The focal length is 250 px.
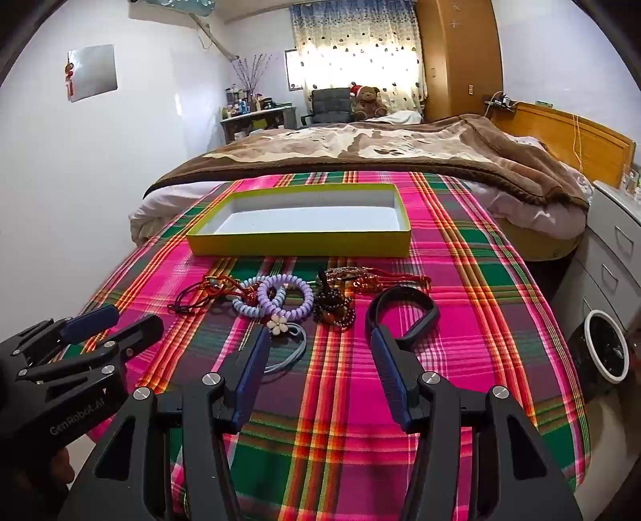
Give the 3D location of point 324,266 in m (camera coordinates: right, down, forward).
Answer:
(0.006, -0.002, 0.265)

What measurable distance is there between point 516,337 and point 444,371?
82 mm

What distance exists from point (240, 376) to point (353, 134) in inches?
58.92

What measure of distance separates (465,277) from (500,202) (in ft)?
1.721

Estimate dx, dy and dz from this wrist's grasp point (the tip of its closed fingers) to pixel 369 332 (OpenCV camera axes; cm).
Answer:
(3.8, 1.3, 5.4)

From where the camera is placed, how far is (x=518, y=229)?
0.570 m

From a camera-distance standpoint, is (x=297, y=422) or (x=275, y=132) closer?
(x=297, y=422)

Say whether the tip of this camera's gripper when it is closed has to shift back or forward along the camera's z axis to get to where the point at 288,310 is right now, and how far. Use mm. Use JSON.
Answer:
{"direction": "forward", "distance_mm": 90}

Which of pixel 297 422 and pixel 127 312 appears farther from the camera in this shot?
pixel 127 312

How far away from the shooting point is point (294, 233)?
26.0 centimetres

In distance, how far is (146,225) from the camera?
74.3 cm

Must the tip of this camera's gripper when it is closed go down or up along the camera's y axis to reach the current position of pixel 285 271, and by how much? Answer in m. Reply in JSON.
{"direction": "up", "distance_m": 0.034}

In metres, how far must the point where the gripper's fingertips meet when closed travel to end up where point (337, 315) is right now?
0.073

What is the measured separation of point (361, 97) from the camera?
209.2 centimetres

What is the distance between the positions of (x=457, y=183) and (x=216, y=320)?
48.2cm

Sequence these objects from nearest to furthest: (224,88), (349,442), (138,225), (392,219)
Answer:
(349,442), (392,219), (138,225), (224,88)

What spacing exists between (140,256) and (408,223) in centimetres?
40.1

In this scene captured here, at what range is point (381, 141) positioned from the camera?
1.115 meters

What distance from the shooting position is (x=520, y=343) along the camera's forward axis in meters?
0.151

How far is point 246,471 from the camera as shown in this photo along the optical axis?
0.109 meters

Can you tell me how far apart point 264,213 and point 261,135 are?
55.40 inches

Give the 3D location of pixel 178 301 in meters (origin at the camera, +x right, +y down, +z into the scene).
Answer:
(-0.155, 0.036, 0.238)

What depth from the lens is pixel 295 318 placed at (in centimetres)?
20.4

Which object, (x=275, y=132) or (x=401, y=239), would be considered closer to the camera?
(x=401, y=239)

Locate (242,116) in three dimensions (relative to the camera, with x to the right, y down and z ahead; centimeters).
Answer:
(-80.6, -160.6, 215.3)

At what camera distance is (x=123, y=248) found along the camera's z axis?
1.236m

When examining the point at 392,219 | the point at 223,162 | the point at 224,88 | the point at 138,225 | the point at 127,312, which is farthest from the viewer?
the point at 224,88
